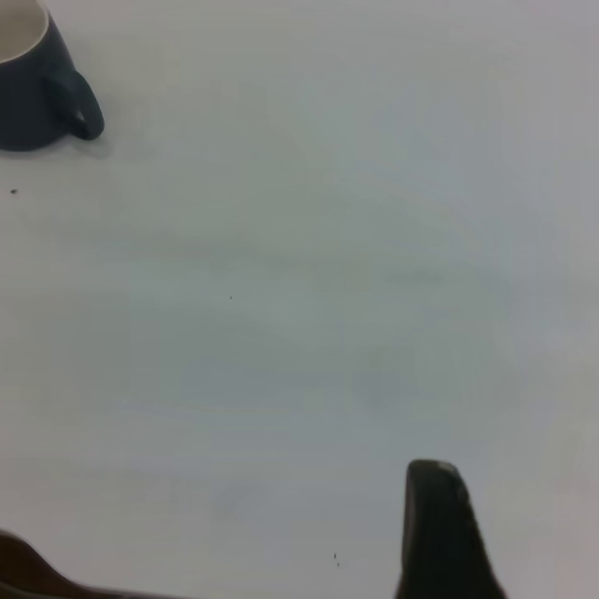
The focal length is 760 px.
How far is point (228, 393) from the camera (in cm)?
49.2
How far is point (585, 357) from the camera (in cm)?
50.7
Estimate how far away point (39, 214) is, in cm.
55.9
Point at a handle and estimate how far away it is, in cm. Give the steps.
Pixel: (69, 92)
Opposite edges: (56, 112), (92, 95)
Apparent size = √((92 - 56)² + (112 - 95)²) = 40 px
Actual size ≈ 3.0 cm
Depth = focal length · actual size / apparent size = 760 · 3.0 / 40 = 57.0 cm
